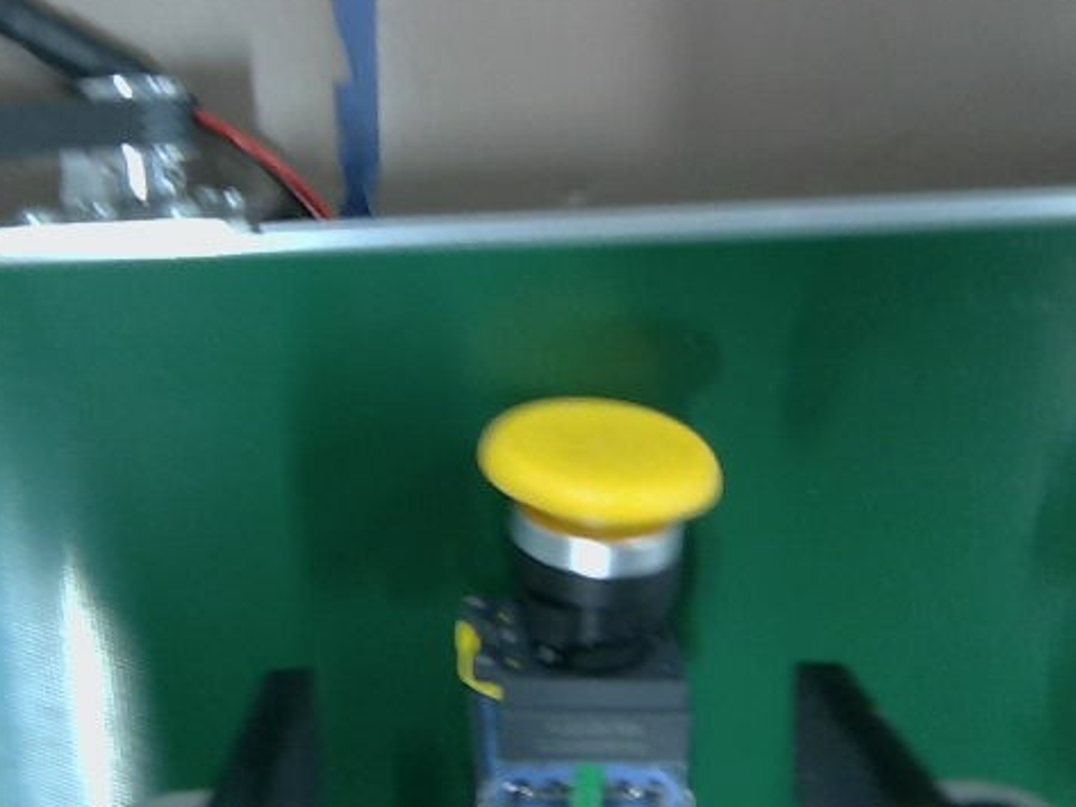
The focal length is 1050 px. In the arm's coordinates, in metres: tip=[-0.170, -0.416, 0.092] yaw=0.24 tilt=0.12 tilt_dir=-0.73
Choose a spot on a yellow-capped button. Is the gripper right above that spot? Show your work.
Yellow-capped button: pixel (603, 467)
Going straight down, the gripper lands at: (523, 614)
Gap right in the picture ≈ 0.012 m
Gap up in the picture ≈ 0.030 m
Picture right, in the arm's axes = (cos(yaw), sin(yaw)) = (cos(0.24), sin(0.24)) = (0.971, 0.238)
Picture up, in the arm's axes = (-sin(yaw), cos(yaw)) = (-0.238, 0.971)
Move = gap right · picture right + gap up · picture up = 0.012 · (0.971, 0.238) + 0.030 · (-0.238, 0.971) = (0.005, 0.032) m
New position = tip + move = (-0.170, -0.416) + (0.005, 0.032) = (-0.165, -0.384) m
Length of the move = √(0.005² + 0.032²) = 0.032 m
Lined up (within 0.02 m)? 0.032 ≥ 0.02, so no
